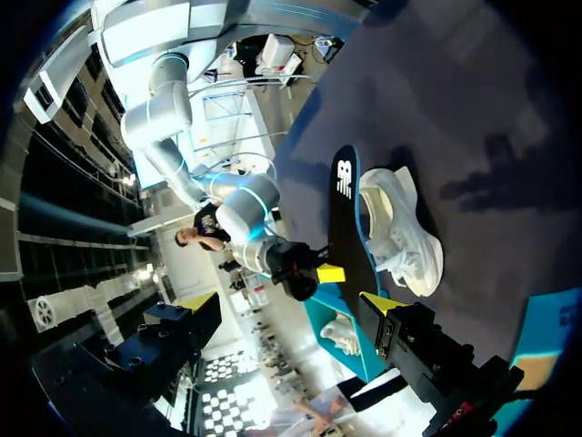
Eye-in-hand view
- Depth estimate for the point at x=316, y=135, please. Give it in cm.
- Approx. 58.1 cm.
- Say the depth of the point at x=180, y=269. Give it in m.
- Approx. 6.702 m.
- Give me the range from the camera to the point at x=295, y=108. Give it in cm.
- Approx. 195.9 cm.
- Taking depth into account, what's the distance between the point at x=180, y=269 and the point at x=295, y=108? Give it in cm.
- Approx. 725.4 cm.
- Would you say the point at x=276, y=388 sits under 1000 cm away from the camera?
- Yes.
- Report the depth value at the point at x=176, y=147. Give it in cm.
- Approx. 49.2 cm.
